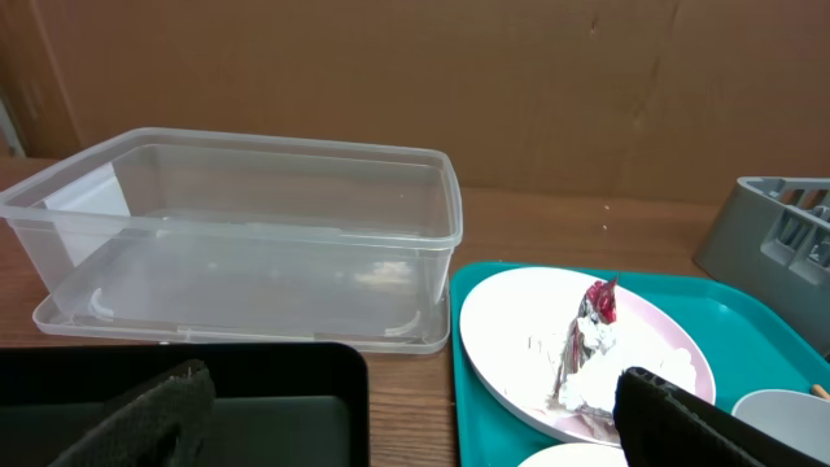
**Left or right of the claw is the white bowl near (787, 414)?**
right

**Left or right of the claw is the white plate near (520, 306)?**
right

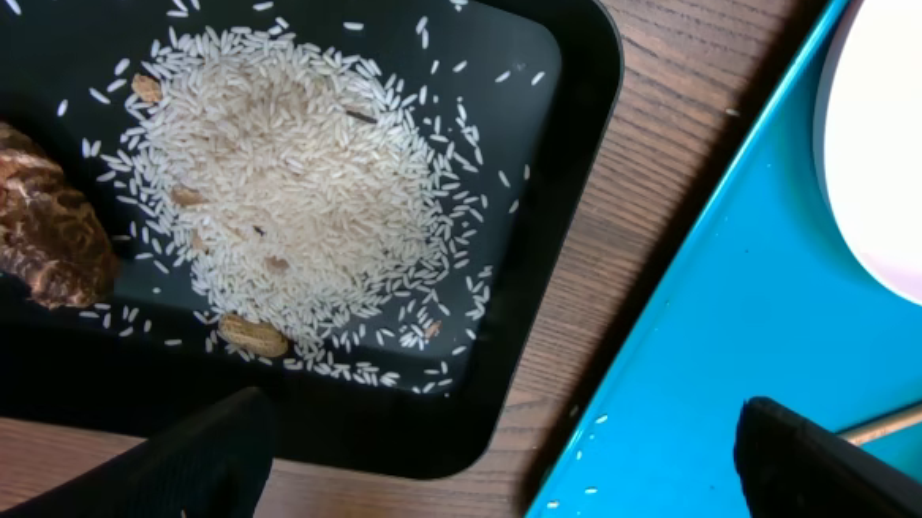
**Left or right of the claw is the shallow black rectangular plastic tray near (86, 378)?**
left

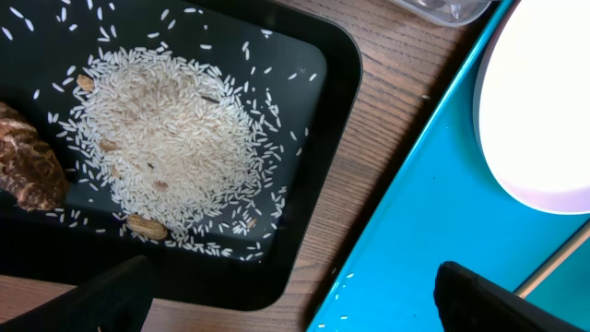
**Left or right of the claw is the thin wooden chopstick near (560, 254)?**
right

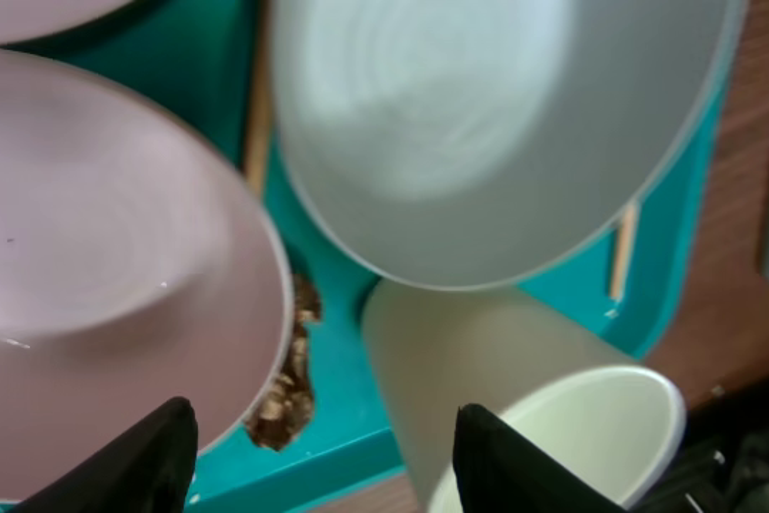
**Left or right of the claw is the thin wooden chopstick near (258, 128)?**
left

